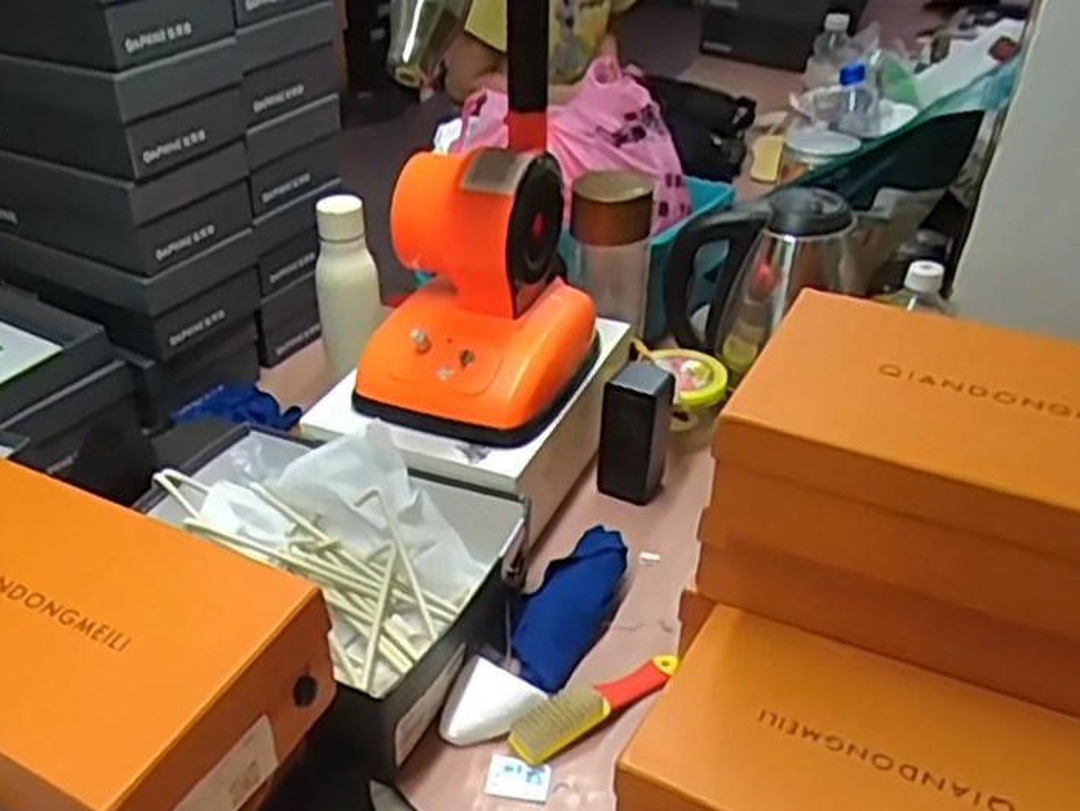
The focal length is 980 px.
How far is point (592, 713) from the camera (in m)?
0.756
